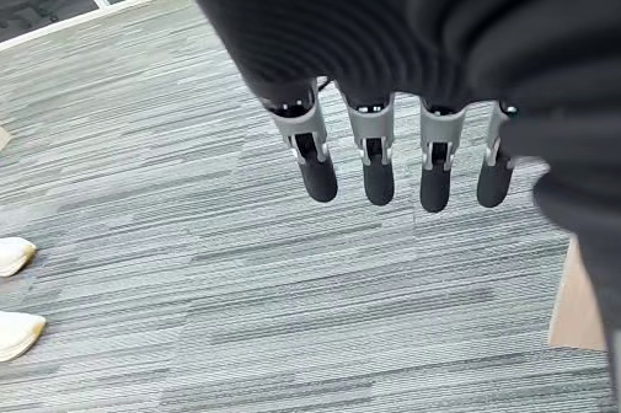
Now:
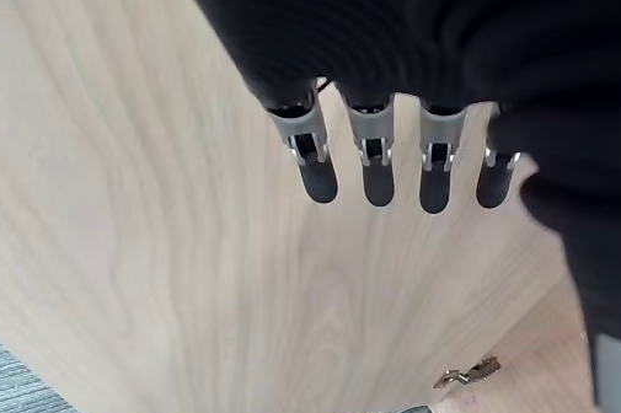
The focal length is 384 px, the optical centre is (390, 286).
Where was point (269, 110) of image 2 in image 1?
on the gripper
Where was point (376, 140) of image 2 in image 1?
on the gripper
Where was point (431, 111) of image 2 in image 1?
on the gripper
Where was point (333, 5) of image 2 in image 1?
on the gripper
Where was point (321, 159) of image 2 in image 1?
on the gripper
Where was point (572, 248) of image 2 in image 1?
on the gripper
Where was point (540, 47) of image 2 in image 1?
on the gripper
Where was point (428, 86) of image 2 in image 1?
on the gripper
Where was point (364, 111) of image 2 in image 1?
on the gripper
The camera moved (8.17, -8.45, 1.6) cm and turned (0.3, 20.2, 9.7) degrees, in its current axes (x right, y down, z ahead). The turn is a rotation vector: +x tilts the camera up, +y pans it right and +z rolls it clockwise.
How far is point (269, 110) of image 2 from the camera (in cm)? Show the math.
Match in image 1: it moves with the camera, so can't triangulate
Depth by eye ≈ 11.2 cm
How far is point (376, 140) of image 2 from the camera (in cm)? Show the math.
Match in image 1: it moves with the camera, so can't triangulate
Depth by eye ≈ 15.0 cm
